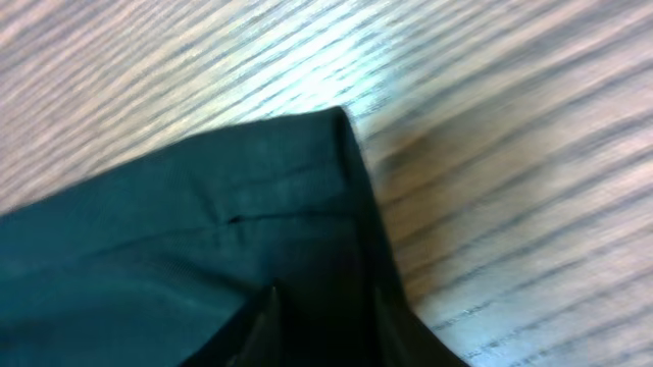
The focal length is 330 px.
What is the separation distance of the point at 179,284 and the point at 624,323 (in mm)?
137

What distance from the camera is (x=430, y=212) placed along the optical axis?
0.10 metres

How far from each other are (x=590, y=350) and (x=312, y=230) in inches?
3.47

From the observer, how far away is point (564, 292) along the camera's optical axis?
0.10 meters

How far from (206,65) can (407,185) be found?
0.07 m

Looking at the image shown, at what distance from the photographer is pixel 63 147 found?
119 millimetres

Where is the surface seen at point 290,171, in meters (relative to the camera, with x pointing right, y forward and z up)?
(-0.010, 0.104, 0.003)

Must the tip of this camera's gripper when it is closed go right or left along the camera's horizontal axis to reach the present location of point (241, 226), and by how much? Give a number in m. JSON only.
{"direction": "left", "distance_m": 0.027}

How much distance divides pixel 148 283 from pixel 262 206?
0.169 ft

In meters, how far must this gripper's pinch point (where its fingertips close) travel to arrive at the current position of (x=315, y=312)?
0.01

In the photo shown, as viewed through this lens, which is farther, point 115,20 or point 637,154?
point 115,20

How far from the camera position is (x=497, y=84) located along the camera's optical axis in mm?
92

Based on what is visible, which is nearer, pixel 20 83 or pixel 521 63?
pixel 521 63

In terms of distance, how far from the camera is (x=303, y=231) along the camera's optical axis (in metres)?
0.10

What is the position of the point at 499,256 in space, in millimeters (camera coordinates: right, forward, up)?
(52, 97, -22)

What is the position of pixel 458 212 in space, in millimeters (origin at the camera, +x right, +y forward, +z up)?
(40, 97, -9)

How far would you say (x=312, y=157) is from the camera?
10.2cm

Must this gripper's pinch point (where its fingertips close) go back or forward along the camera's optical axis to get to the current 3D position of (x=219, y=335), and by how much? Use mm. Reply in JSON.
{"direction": "back", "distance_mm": 31}

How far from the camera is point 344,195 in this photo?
10.2 centimetres

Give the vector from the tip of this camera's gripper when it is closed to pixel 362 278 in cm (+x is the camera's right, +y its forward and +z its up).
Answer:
(1.2, 0.8, 0.5)

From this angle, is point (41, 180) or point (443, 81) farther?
point (41, 180)

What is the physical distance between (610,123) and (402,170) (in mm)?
56

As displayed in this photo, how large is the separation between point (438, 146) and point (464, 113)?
1.2 cm

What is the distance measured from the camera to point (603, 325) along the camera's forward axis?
3.70 inches

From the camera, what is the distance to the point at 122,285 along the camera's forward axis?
11.8 centimetres
